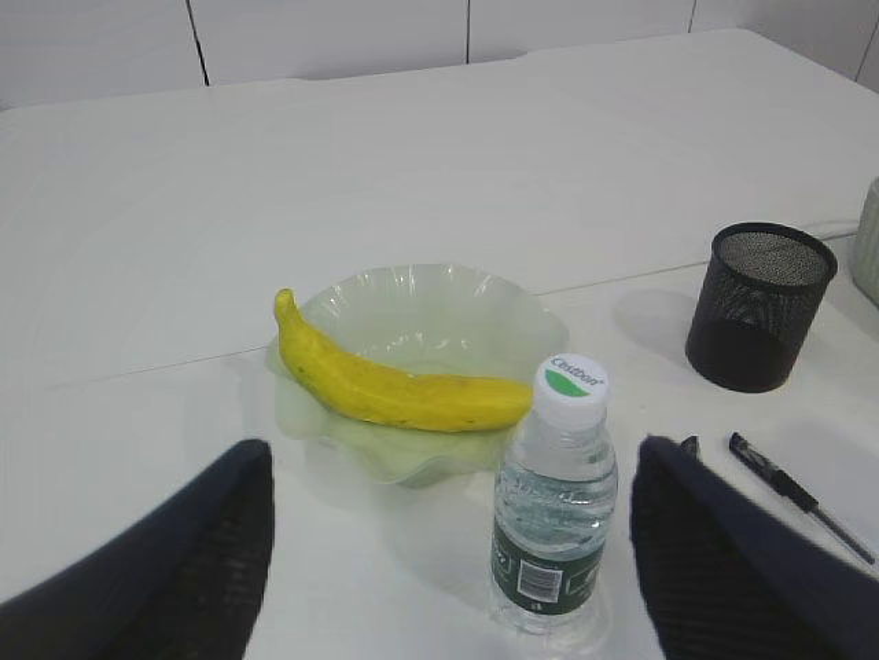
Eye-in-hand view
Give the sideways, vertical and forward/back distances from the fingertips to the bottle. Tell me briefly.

You'd move 1.9 inches right, 5.0 inches down and 6.2 inches forward.

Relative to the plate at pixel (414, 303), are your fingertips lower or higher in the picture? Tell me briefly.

The fingertips are lower in the picture.

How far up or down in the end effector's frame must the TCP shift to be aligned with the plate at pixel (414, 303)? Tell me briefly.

You'd move 4.9 inches down.

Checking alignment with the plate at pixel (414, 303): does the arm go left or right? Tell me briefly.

Left!

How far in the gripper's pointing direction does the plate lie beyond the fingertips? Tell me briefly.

Approximately 16.6 inches.

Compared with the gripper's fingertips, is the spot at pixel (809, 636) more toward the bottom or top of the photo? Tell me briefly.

The spot at pixel (809, 636) is nearer the bottom of the photo than the gripper's fingertips.

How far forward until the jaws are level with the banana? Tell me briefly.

Close to 12.8 inches.

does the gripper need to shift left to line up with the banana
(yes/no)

yes

